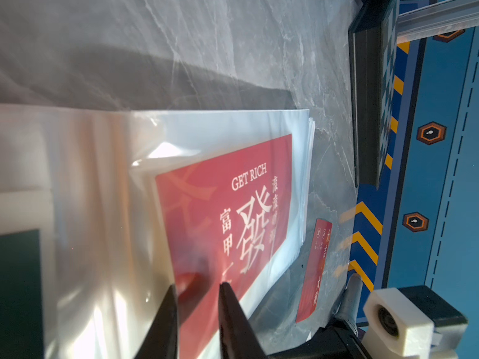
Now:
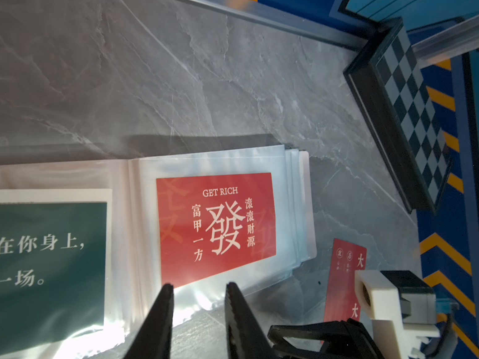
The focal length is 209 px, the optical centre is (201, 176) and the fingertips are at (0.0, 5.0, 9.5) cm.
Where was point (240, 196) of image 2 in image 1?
[268, 175]
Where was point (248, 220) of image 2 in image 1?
[273, 208]
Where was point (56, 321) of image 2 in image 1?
out of view
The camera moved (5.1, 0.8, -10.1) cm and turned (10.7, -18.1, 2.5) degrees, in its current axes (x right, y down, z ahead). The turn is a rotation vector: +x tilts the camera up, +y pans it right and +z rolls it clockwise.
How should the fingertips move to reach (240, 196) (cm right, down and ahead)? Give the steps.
Same point in image 1: (268, 175)
Lens distortion: small
Corrected for the turn = (268, 175) rotated by (-10.7, 18.1, -2.5) degrees = (355, 213)
Disparity in x = 355 - 240 = 115 px
Pixels from centre = 355 - 201 = 154 px
Depth = (focal length · move right - pixels from centre · move ahead) / disparity = (209 · 5.1 - 154 · (-10.1)) / 115 = (1065.9 - (-1555.4)) / 115 = 2621.3 / 115 = 22.8 cm
Right of the camera = (x - centre x) · depth / focal length = (240 - 201) · 22.8 / 209 = 4.3 cm
Down from the camera = (y - centre y) · depth / focal length = (196 - 176) · 22.8 / 209 = 2.2 cm
Offset = (right, down, depth) - fingertips = (4.3, 2.2, 22.8) - (0.0, 5.0, 9.5) = (4.3, -2.8, 13.3) cm
Between the fingers? no
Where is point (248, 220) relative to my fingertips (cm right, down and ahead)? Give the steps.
Same point in image 1: (273, 208)
Lens distortion: small
Corrected for the turn = (273, 208) rotated by (-10.7, 18.1, -2.5) degrees = (369, 255)
Disparity in x = 369 - 248 = 121 px
Pixels from centre = 369 - 201 = 168 px
Depth = (focal length · move right - pixels from centre · move ahead) / disparity = (209 · 5.1 - 168 · (-10.1)) / 121 = (1065.9 - (-1696.8)) / 121 = 2762.7 / 121 = 22.8 cm
Right of the camera ≈ 5.2 cm
Down from the camera ≈ 4.6 cm
Offset = (right, down, depth) - fingertips = (5.2, 4.6, 22.8) - (0.0, 5.0, 9.5) = (5.2, -0.4, 13.3) cm
Between the fingers? no
